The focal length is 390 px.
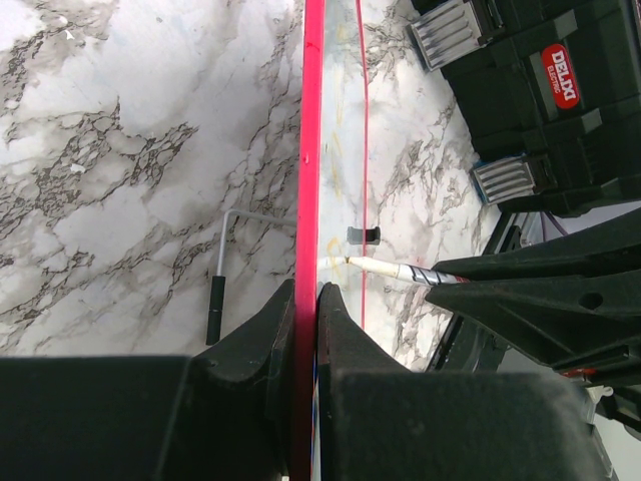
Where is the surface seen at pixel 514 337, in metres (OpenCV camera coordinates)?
(0.109, 0.052, 0.222)

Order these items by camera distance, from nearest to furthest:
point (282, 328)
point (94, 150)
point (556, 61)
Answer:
1. point (282, 328)
2. point (94, 150)
3. point (556, 61)

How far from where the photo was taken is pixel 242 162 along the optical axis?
329 mm

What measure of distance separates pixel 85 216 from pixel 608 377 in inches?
12.46

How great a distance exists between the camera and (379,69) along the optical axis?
458mm

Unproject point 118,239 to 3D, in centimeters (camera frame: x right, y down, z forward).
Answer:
(-13.8, -0.4, 26.3)

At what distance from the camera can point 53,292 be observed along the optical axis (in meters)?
0.237

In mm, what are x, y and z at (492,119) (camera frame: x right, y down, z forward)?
(237, -176, 547)

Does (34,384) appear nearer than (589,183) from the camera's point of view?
Yes

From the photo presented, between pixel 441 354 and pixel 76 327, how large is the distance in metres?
0.418

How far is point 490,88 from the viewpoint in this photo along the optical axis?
0.518m

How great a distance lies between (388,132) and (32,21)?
339 millimetres

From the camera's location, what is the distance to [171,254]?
28.6 centimetres

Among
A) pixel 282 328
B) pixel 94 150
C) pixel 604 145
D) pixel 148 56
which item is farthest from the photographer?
pixel 604 145

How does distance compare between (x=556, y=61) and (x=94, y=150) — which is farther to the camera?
(x=556, y=61)

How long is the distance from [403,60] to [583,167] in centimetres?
27.4

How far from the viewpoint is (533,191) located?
556 millimetres

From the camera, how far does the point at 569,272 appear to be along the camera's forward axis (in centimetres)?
19.4

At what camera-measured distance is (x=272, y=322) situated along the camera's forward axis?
0.107 m

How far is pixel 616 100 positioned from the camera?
0.452 meters

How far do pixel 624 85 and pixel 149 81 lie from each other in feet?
1.631

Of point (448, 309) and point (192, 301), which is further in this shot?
point (192, 301)

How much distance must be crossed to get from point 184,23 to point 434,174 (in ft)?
1.137
